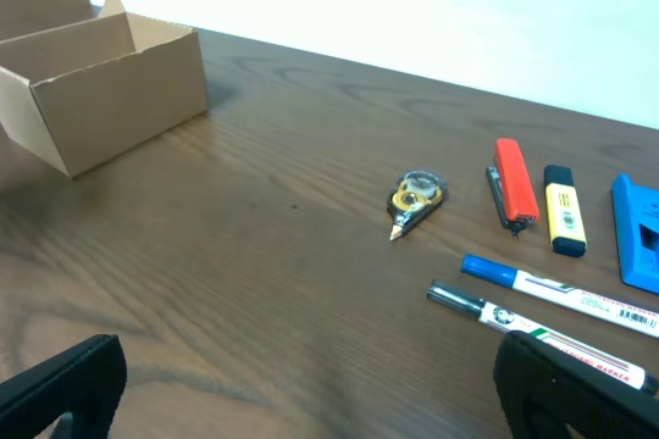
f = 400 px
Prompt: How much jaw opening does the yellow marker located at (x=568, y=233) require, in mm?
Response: 28

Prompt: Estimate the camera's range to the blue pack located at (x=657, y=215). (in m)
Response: 0.322

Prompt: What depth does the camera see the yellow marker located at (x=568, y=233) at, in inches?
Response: 12.7

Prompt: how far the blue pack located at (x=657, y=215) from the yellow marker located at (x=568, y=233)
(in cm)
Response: 7.4

